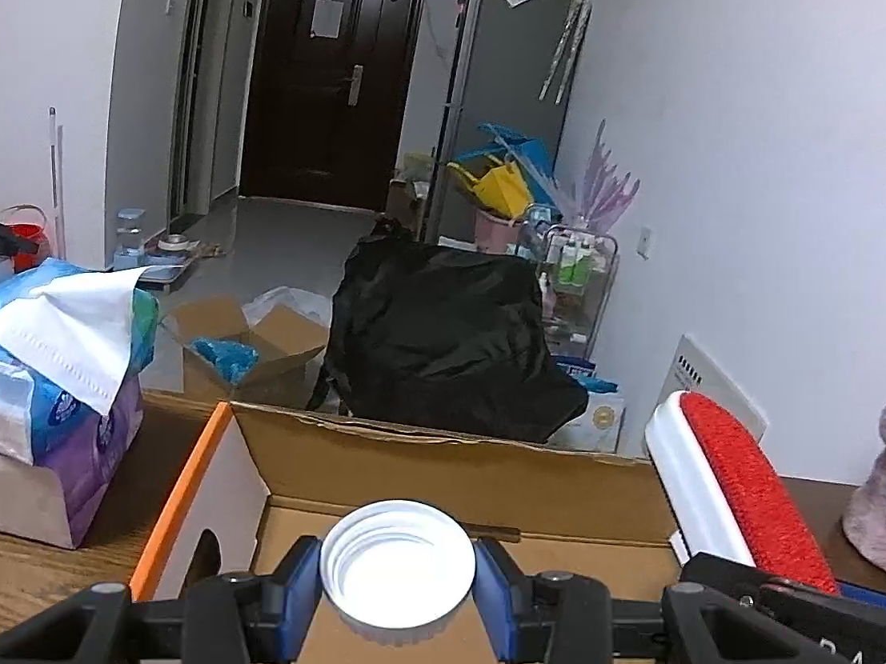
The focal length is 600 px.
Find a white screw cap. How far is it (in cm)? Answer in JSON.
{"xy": [398, 566], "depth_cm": 14.7}
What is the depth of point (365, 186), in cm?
430.5
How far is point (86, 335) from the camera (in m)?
0.294
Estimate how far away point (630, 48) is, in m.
1.753
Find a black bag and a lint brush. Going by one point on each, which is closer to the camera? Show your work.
Black bag: pixel (451, 333), depth ≈ 139.0 cm
Lint brush: pixel (746, 493), depth ≈ 17.5 cm
Depths: 17.5 < 139.0
Answer: lint brush
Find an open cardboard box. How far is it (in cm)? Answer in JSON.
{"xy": [451, 462], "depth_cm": 34.8}
